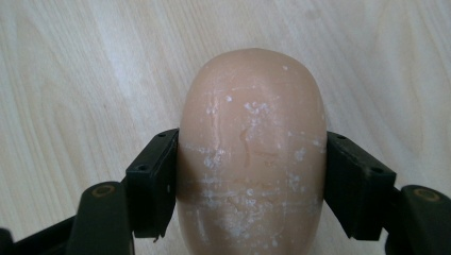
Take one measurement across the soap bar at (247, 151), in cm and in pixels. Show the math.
Physical size ≈ 5.1 cm
Opposite edges: (178, 151), (324, 151)
Size in pixels = 324 - 178 = 146 px
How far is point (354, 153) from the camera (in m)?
0.074
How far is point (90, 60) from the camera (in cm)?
12.3
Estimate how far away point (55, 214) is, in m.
0.124
